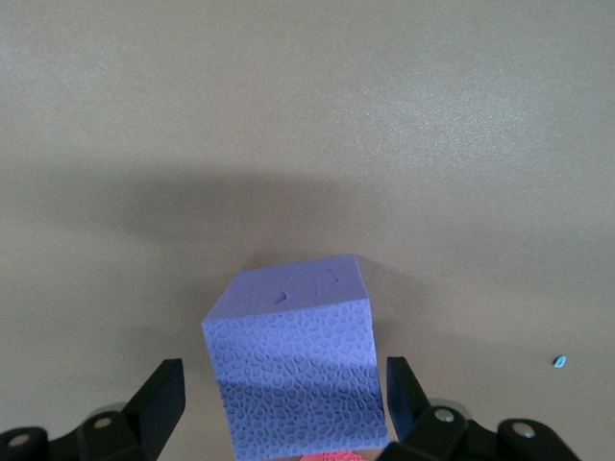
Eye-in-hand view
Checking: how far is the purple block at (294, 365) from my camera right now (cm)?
I'd estimate 13.0 centimetres.
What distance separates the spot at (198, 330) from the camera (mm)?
It's about 195 millimetres away.
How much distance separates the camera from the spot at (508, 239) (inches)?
The spot at (508, 239) sits about 7.1 inches away.
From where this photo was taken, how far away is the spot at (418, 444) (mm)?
Depth: 91 millimetres.
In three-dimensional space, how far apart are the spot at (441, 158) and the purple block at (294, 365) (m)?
The distance is about 0.115 metres.
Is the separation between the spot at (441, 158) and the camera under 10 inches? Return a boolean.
True
